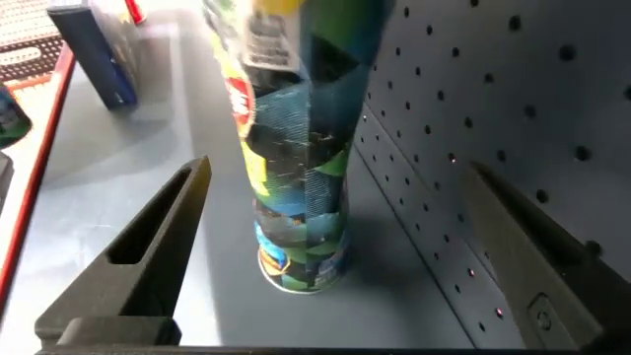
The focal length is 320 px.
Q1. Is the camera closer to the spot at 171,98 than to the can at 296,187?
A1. Nope.

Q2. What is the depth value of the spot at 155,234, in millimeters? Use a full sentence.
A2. Looking through the camera, the spot at 155,234 is about 88 mm away.

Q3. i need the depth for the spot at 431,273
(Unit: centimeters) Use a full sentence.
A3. From the viewpoint of this photo, the spot at 431,273 is 24 cm away.

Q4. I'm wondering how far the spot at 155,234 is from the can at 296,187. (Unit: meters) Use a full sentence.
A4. Going straight from the can at 296,187 to the spot at 155,234 covers 0.06 m.

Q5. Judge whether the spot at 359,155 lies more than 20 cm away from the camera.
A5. Yep.

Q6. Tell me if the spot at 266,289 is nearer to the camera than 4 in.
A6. Nope.

